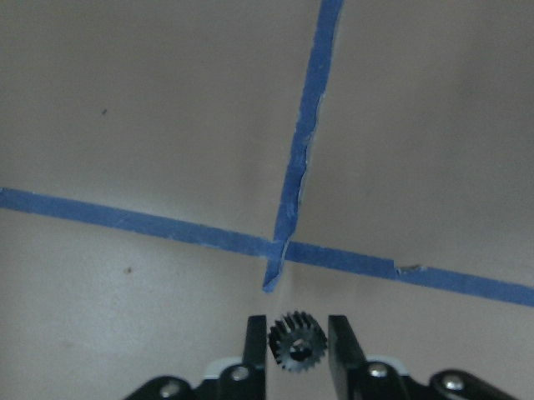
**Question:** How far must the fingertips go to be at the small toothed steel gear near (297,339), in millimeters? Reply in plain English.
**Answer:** From the fingertips, the distance to the small toothed steel gear near (297,339) comes to 1 mm.

